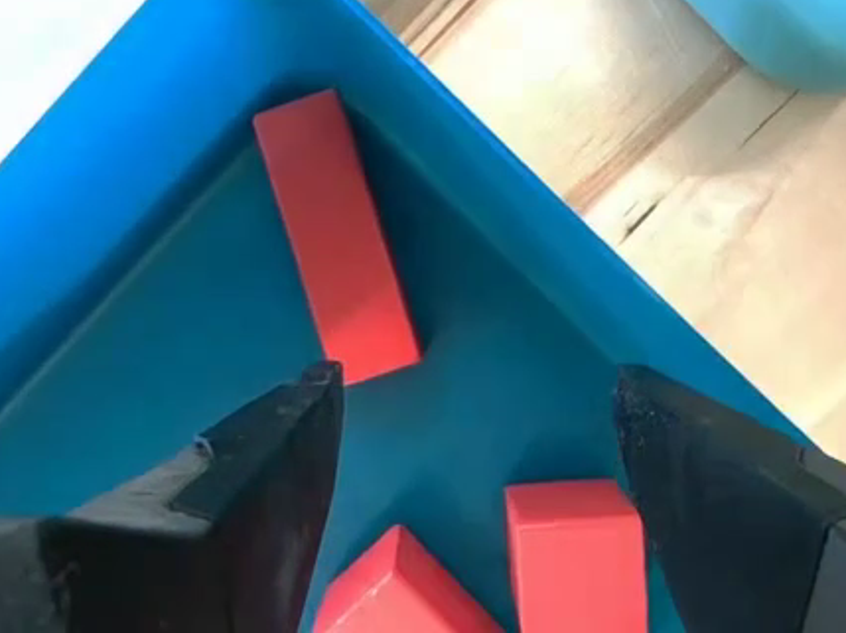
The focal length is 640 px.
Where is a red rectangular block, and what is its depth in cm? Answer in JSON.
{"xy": [302, 129], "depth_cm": 16.6}
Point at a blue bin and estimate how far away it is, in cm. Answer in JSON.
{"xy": [93, 316], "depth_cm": 18.5}
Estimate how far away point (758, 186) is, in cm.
17.8
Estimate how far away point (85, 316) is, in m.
0.184
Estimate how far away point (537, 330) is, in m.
0.181
